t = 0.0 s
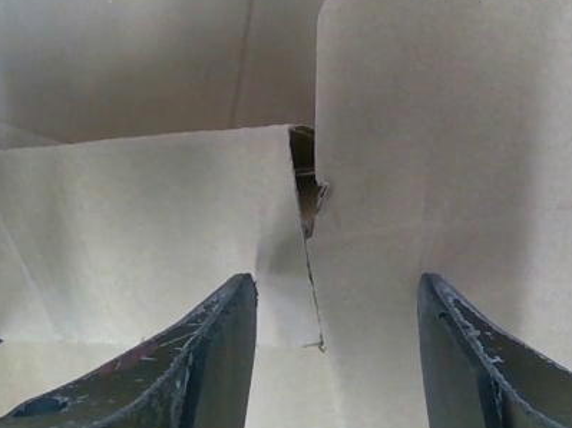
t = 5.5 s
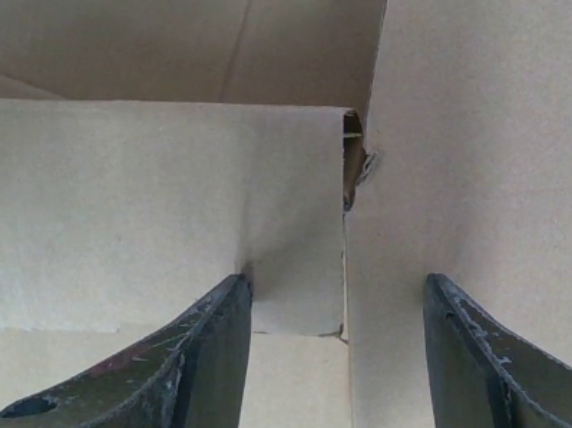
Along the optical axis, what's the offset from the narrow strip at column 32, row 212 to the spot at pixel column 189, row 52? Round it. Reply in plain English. 4 centimeters behind.
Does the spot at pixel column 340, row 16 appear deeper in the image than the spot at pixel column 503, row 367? yes
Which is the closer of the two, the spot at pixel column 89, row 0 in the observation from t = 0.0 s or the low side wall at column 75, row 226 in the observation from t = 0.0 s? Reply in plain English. the low side wall at column 75, row 226 in the observation from t = 0.0 s
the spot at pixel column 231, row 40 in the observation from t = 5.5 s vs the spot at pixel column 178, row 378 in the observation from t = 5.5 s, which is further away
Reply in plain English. The spot at pixel column 231, row 40 in the observation from t = 5.5 s, by depth.
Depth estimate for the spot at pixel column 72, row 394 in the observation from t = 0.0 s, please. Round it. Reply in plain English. Maybe 8 centimeters.
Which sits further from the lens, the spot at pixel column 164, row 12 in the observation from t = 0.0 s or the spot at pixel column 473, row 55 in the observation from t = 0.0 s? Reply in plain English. The more distant is the spot at pixel column 164, row 12 in the observation from t = 0.0 s.
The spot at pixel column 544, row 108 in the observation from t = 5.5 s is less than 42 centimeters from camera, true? yes
